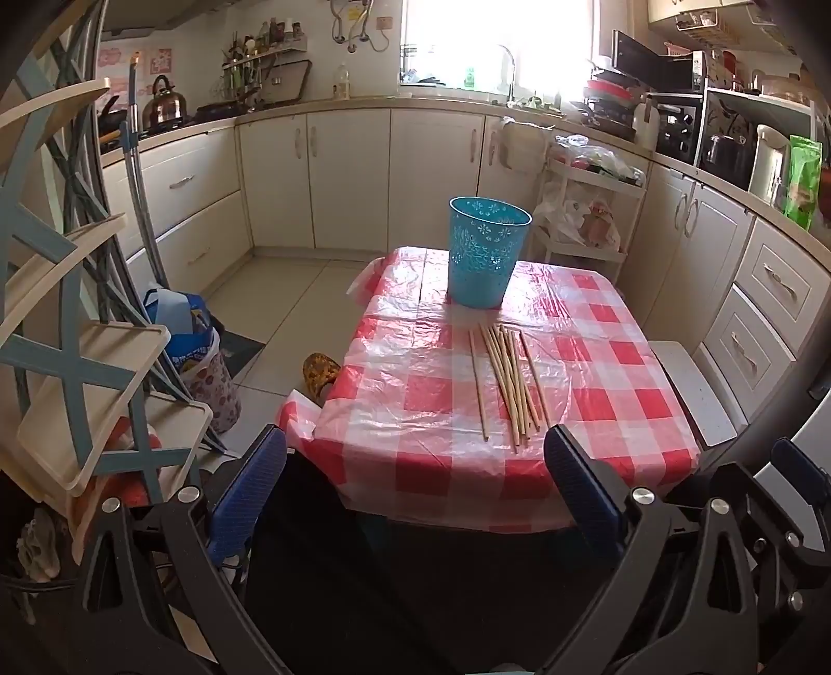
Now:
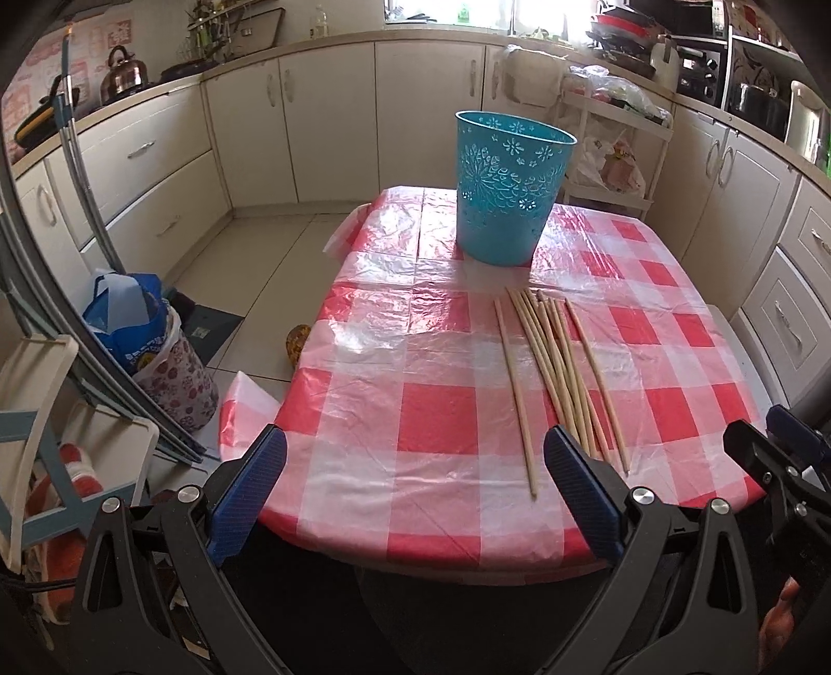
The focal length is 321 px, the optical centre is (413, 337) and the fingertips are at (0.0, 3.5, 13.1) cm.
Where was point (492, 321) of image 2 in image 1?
[466, 343]
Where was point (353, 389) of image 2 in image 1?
[378, 376]
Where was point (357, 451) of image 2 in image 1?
[379, 409]
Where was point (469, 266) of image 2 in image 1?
[454, 308]
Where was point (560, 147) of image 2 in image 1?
[516, 227]
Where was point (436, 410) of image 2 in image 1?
[427, 390]
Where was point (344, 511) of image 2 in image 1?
[371, 439]
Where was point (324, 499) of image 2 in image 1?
[359, 432]
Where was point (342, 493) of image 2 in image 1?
[370, 429]
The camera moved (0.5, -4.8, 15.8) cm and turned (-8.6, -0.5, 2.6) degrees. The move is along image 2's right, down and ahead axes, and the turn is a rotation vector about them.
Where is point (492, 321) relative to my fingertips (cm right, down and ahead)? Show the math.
Same point in image 1: (466, 343)
Lens distortion: small
With the camera's turn undone = (466, 343) rotated by (8.6, 0.5, -2.6) degrees = (468, 292)
Shift in y = 292 - 321 = -29 px
Pixels from centre = 292 - 337 = -45 px
Depth = (focal length * move down - pixels from centre * move ahead) / shift = (321 * (-4.8) - (-45) * 15.8) / (-29) = (-1540.8 - (-711)) / (-29) = -829.8 / (-29) = 28.6 cm
Right of the camera ~ 7.2 cm
Down from the camera ~ -1.4 cm
From the fingertips = (right, down, depth) - fingertips = (7.2, -1.4, 28.6) - (0.0, 3.5, 13.1) = (7.2, -4.9, 15.5) cm
Would closing now pinch that exact spot? no
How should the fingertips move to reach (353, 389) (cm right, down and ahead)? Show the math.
Same point in image 1: (378, 376)
Lens distortion: small
With the camera's turn undone = (378, 376) rotated by (8.6, 0.5, -2.6) degrees = (382, 329)
Shift in y = 329 - 389 = -60 px
Pixels from centre = 329 - 337 = -8 px
Depth = (focal length * move down - pixels from centre * move ahead) / shift = (321 * (-4.8) - (-8) * 15.8) / (-60) = (-1540.8 - (-126.4)) / (-60) = -1414.4 / (-60) = 23.6 cm
Right of the camera = (x - centre x) * depth / focal length = (353 - 413) * 23.6 / 321 = -4.4 cm
Down from the camera = (y - centre y) * depth / focal length = (389 - 337) * 23.6 / 321 = 3.8 cm
From the fingertips = (right, down, depth) - fingertips = (-4.4, 3.8, 23.6) - (0.0, 3.5, 13.1) = (-4.4, 0.3, 10.5) cm
Would closing now pinch that exact spot? no
